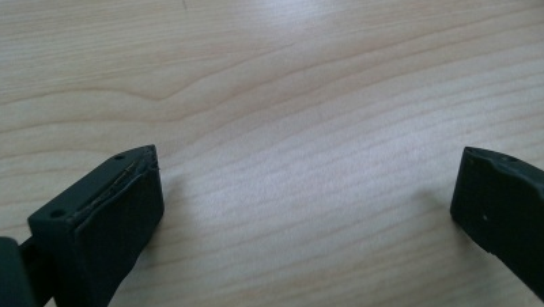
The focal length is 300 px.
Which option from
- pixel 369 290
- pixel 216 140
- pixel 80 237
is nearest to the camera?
pixel 80 237

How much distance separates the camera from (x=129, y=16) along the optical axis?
0.133m

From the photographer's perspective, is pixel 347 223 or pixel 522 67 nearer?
pixel 347 223

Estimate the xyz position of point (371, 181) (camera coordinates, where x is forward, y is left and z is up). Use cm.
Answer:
(9.9, -3.4, -0.9)

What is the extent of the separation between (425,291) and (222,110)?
0.089 metres

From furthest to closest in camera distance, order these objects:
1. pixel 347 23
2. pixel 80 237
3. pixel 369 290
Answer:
pixel 347 23, pixel 369 290, pixel 80 237

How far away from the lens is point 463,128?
4.19 inches

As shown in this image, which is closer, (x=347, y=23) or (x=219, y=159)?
(x=219, y=159)

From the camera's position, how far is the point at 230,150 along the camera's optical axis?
105 mm

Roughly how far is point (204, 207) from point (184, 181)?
1.2 cm

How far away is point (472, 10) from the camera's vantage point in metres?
0.130

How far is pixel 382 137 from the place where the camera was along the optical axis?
0.348 ft

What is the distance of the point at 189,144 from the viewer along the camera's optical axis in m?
0.107

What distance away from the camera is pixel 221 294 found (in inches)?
3.43

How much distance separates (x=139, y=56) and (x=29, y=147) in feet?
0.174

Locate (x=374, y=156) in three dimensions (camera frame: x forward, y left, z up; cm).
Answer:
(10.3, -3.6, -0.1)

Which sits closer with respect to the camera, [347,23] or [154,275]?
[154,275]

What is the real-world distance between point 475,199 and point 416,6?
99 mm

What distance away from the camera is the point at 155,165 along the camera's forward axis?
0.083m

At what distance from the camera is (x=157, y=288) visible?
0.289 ft

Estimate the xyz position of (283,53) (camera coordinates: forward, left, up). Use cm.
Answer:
(12.2, -0.5, 4.1)

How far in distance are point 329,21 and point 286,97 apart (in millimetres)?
44

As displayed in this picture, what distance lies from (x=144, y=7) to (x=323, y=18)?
0.081 metres
